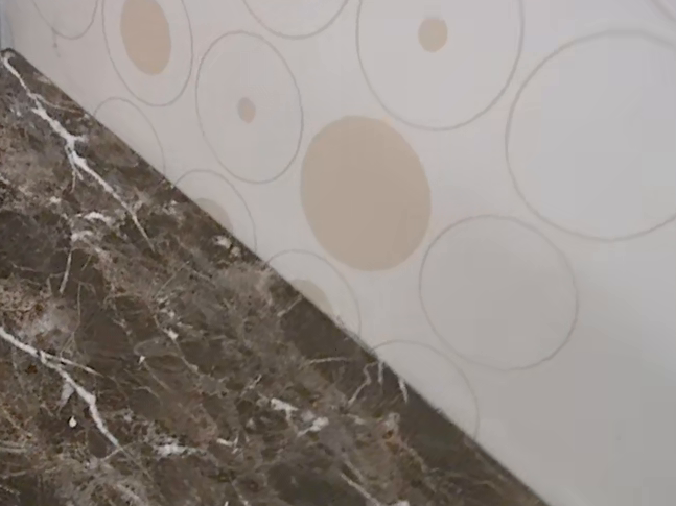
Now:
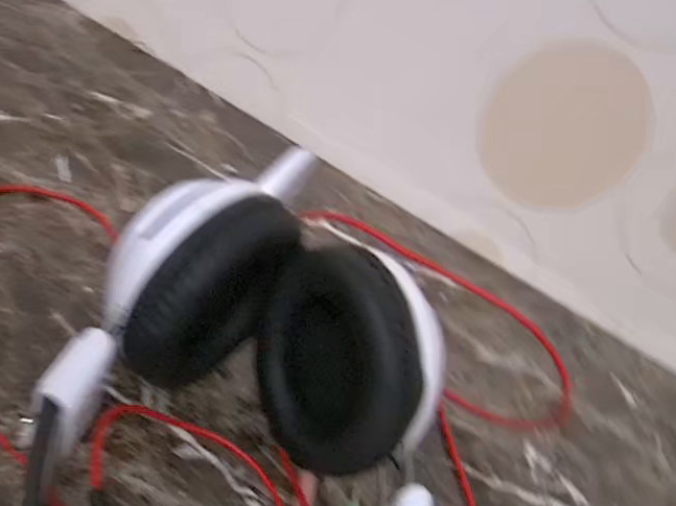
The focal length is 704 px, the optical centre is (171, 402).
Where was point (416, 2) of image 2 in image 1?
[652, 375]
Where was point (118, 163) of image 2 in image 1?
out of view
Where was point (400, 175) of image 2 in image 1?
out of view
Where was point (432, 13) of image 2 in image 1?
[671, 389]
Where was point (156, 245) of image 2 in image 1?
out of view
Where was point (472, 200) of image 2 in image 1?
out of view
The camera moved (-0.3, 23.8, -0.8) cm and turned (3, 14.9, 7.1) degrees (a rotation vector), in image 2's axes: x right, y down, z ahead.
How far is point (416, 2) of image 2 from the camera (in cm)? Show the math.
Match in image 1: (652, 375)
Lens distortion: small, but non-square pixels can throw off triangulation
Depth by eye ≈ 48.3 cm
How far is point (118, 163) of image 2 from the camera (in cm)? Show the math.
Match in image 1: out of view, so can't triangulate
Depth by eye ≈ 47.0 cm
